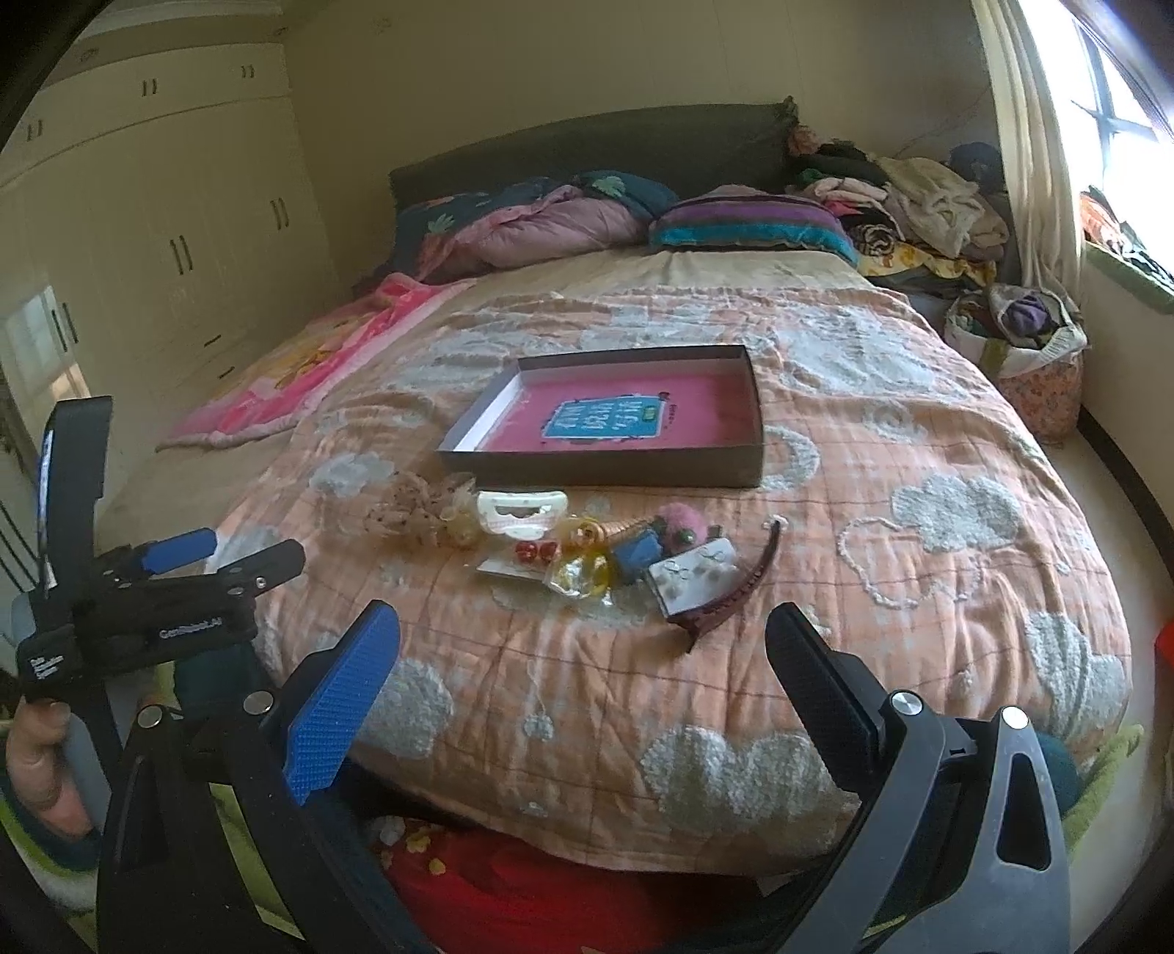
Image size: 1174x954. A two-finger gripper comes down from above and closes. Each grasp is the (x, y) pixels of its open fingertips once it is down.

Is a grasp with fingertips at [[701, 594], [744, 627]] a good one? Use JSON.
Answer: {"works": true}

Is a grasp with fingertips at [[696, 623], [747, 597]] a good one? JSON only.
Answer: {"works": false, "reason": "too_narrow"}

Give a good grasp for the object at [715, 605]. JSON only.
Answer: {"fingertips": [[727, 583], [760, 610]]}

